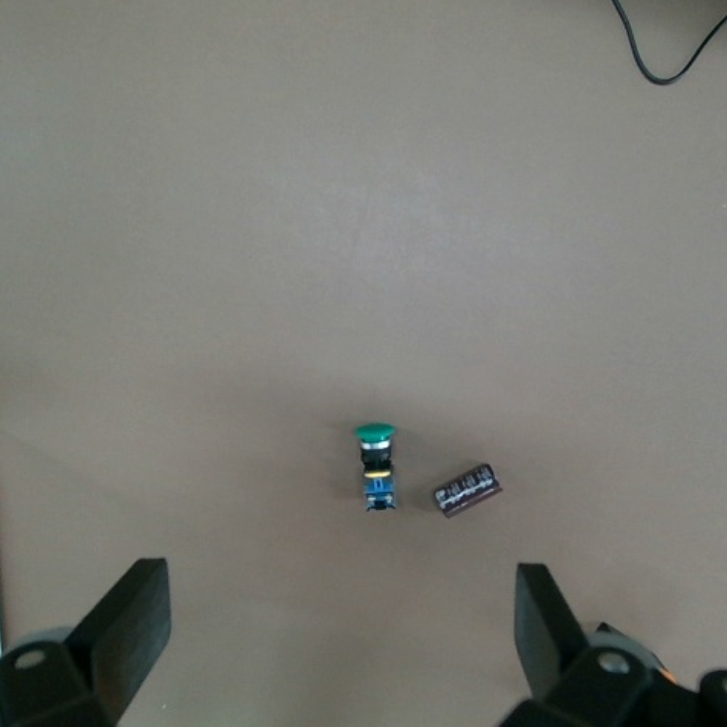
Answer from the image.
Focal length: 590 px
> What forward distance along the gripper's axis separates the fingertips from the green-capped button at x=376, y=466? Answer in millimeters.
approx. 388 millimeters
> In which direction and by how much should the end effector translate sideways to align with the green-capped button at x=376, y=466? Answer in millimeters.
4 millimeters to the right
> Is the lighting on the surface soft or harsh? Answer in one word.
Soft
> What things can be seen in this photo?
A green-capped push button, a small dark cylinder with white markings, a black cable and two black gripper fingers are in view on a plain greyish-beige surface.
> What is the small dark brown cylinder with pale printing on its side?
It looks like an electrolytic capacitor.
